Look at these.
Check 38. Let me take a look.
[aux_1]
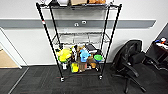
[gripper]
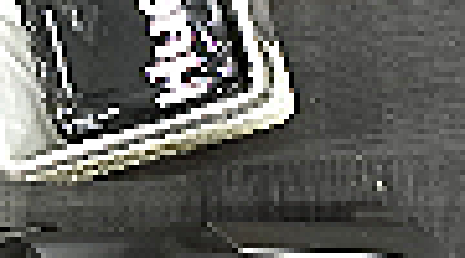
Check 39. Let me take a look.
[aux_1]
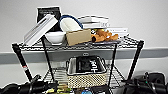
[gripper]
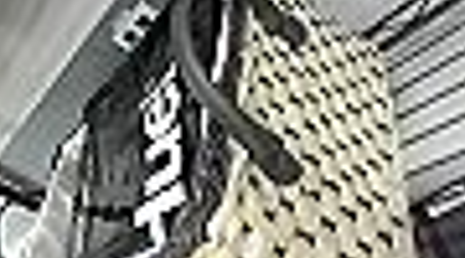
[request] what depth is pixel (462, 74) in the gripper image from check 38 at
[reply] Depth: 0.609 m.
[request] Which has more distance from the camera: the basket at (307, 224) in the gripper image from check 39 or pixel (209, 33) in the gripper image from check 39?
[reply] Pixel (209, 33) in the gripper image from check 39.
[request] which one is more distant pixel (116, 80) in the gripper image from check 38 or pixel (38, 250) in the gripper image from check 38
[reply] Looks like pixel (116, 80) in the gripper image from check 38.
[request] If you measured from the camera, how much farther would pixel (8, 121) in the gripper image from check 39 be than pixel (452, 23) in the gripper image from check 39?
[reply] About 0.176 m further away.
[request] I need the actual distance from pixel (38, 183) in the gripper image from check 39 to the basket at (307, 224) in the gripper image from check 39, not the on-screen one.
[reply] Looks like 0.657 m.
